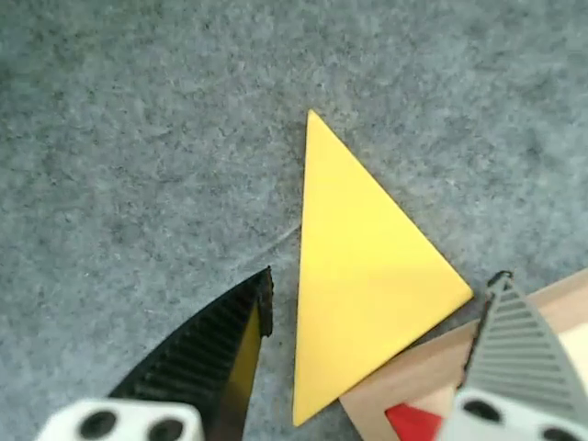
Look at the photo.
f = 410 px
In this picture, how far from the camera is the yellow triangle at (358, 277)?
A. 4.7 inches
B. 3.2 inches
A
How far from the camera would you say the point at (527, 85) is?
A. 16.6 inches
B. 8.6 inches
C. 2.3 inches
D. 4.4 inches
D
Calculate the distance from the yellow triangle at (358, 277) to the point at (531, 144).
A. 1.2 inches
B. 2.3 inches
B
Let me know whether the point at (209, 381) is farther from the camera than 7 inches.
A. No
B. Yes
A
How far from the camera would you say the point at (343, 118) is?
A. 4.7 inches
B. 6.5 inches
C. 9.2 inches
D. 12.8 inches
A
